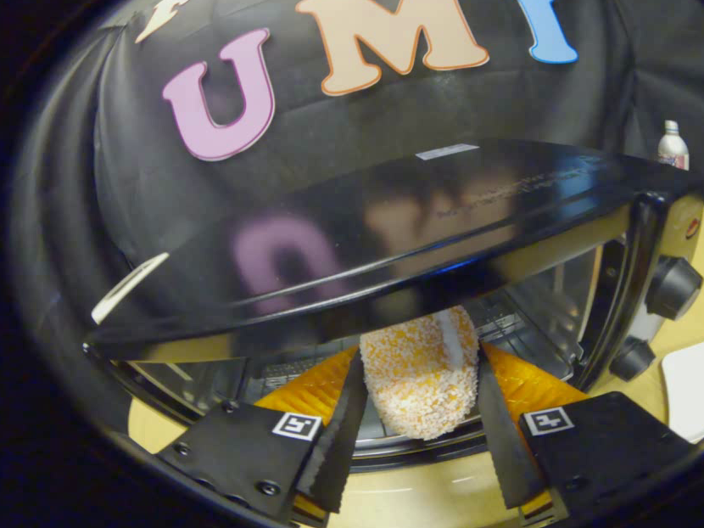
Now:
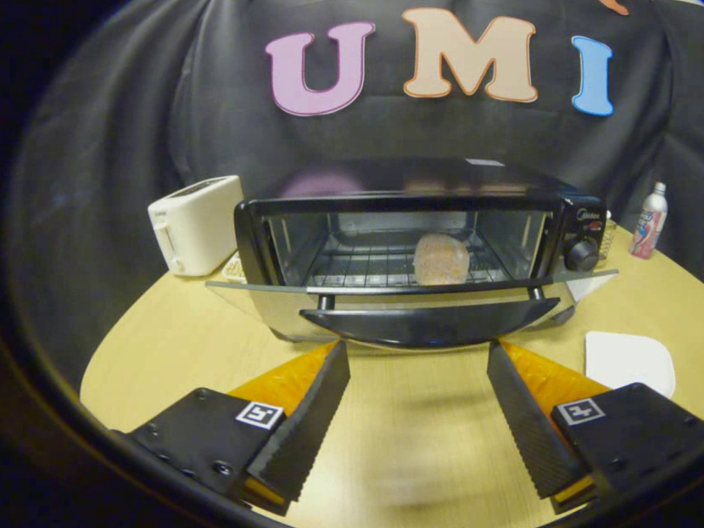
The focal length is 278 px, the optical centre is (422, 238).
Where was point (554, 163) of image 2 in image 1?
[535, 128]
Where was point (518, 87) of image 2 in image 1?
[463, 51]
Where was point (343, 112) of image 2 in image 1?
[265, 140]
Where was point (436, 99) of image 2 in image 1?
[367, 91]
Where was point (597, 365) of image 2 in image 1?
[685, 405]
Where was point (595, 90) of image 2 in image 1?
[551, 37]
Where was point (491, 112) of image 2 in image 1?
[440, 88]
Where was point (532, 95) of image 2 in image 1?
[482, 56]
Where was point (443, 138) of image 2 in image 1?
[391, 135]
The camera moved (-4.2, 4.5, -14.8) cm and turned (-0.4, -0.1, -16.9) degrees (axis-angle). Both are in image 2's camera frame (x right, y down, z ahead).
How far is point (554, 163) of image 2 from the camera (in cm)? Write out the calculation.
Same point in image 1: (535, 128)
Lens distortion: too large to triangulate
Estimated depth ≈ 72.0 cm
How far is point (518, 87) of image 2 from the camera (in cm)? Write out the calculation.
Same point in image 1: (463, 51)
Lens distortion: too large to triangulate
Estimated depth ≈ 60.9 cm
